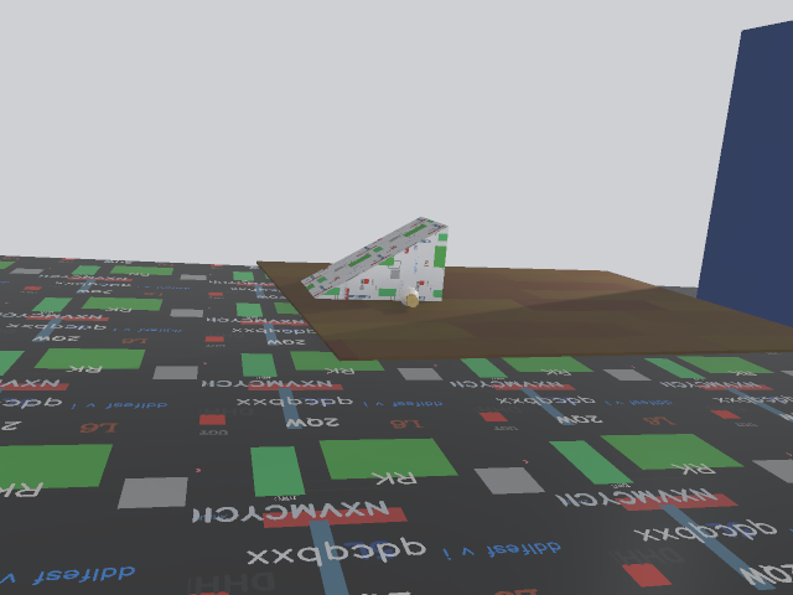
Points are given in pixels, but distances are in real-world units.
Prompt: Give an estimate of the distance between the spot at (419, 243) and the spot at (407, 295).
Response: 6.4 cm

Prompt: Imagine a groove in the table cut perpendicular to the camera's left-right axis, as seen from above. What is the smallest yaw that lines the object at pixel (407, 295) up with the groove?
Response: 8°

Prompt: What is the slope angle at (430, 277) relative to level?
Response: 90°

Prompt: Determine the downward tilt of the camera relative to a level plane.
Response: 12°

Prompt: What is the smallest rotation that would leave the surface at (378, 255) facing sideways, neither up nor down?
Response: 60°

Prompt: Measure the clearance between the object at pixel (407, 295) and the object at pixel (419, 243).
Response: 1.6 cm

